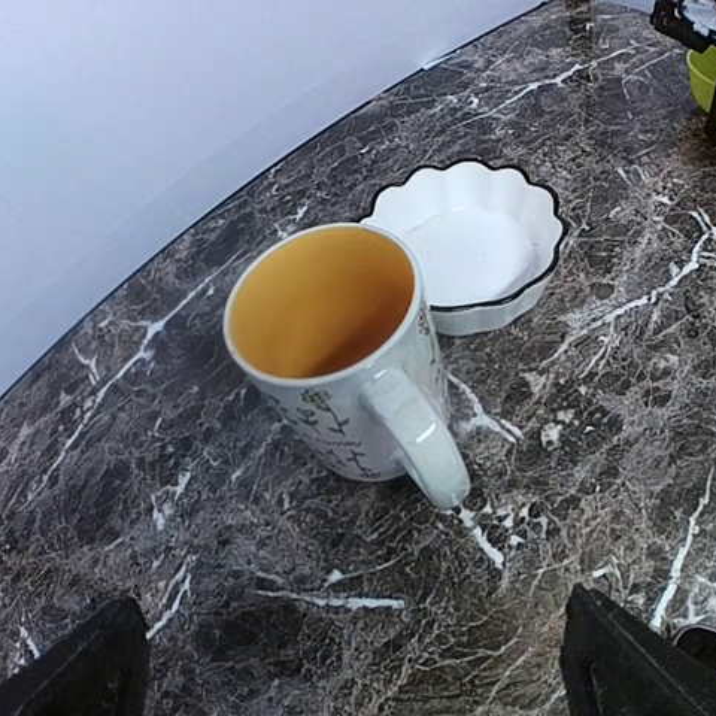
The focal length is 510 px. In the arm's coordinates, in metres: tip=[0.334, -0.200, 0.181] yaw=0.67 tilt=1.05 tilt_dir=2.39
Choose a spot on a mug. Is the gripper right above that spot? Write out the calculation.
Mug: pixel (328, 324)
Going straight down, the gripper lands at: (444, 652)
Offset right in the picture ≈ -0.038 m
Offset up in the picture ≈ 0.160 m
Picture right, in the arm's axes = (cos(yaw), sin(yaw)) = (cos(0.67), sin(0.67)) = (0.784, 0.621)
Picture up, in the arm's axes = (-sin(yaw), cos(yaw)) = (-0.621, 0.784)
Move = offset right · picture right + offset up · picture up = -0.038 · (0.784, 0.621) + 0.160 · (-0.621, 0.784) = (-0.129, 0.102) m
New position = tip + move = (0.334, -0.200) + (-0.129, 0.102) = (0.205, -0.098) m
Distance to move = √((-0.129)² + 0.102²) = 0.164 m
Lined up (within 0.02 m)? 0.164 ≥ 0.02, so no
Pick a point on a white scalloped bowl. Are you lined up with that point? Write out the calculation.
White scalloped bowl: pixel (484, 230)
Going straight down, the gripper lands at: (444, 652)
Offset right in the picture ≈ 0.060 m
Offset up in the picture ≈ 0.268 m
Picture right, in the arm's axes = (cos(yaw), sin(yaw)) = (cos(0.67), sin(0.67)) = (0.784, 0.621)
Picture up, in the arm's axes = (-sin(yaw), cos(yaw)) = (-0.621, 0.784)
Move = offset right · picture right + offset up · picture up = 0.060 · (0.784, 0.621) + 0.268 · (-0.621, 0.784) = (-0.119, 0.247) m
New position = tip + move = (0.334, -0.200) + (-0.119, 0.247) = (0.215, 0.047) m
Distance to move = √((-0.119)² + 0.247²) = 0.274 m
Lined up (within 0.02 m)? 0.274 ≥ 0.02, so no
